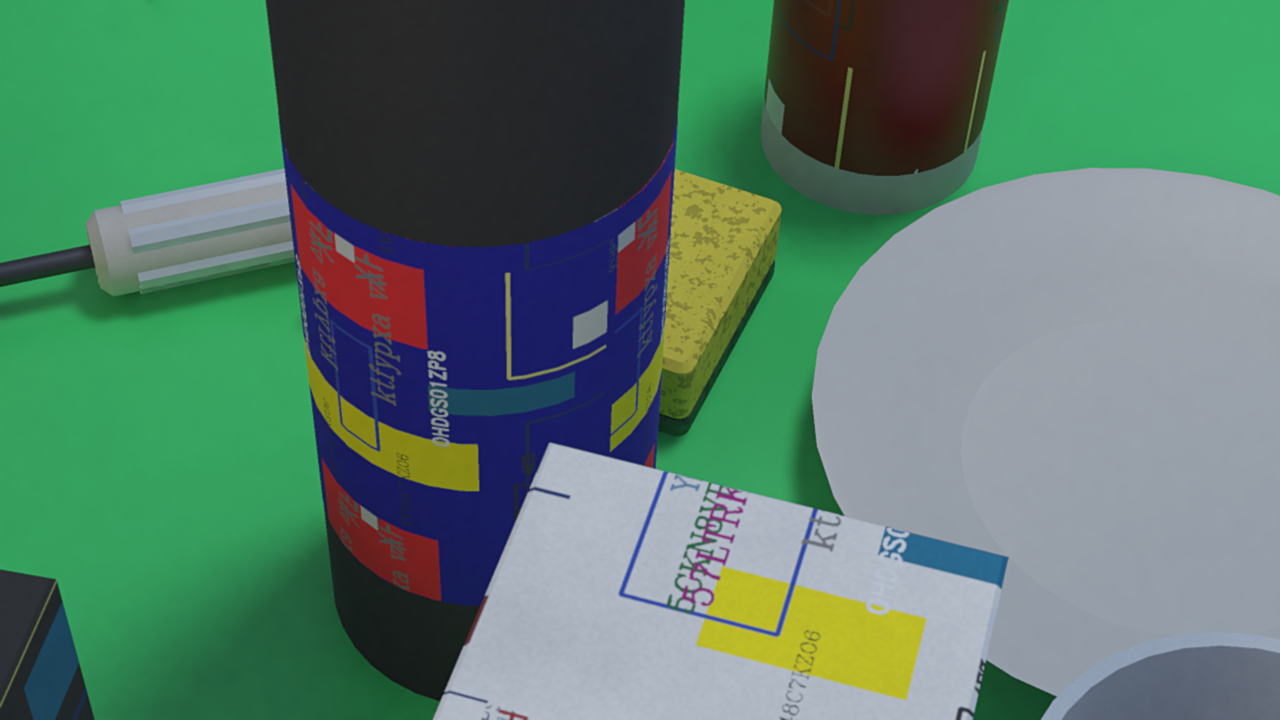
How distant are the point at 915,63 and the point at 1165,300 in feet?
0.307

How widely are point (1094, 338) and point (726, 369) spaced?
0.324ft

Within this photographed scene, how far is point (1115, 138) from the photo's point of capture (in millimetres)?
647

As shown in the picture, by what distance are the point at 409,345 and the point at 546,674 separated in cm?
13.9

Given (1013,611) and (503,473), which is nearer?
(503,473)

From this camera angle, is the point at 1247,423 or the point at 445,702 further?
the point at 1247,423

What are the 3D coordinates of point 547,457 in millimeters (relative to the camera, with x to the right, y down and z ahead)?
(-13, 14, 316)

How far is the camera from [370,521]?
0.470 m

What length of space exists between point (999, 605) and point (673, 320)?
108 millimetres

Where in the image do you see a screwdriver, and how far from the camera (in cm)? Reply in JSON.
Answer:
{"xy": [176, 238], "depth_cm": 57.6}

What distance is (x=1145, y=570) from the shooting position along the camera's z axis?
537 mm

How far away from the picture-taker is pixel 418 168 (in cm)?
38.4

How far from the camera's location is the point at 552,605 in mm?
299

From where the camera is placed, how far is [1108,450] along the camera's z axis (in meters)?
0.562

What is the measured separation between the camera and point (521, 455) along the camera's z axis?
44.3 cm

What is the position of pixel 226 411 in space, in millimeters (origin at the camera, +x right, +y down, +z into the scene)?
(-106, 13, 565)

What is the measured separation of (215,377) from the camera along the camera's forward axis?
57.3 centimetres

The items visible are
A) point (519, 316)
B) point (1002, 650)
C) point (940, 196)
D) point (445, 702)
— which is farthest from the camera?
point (940, 196)
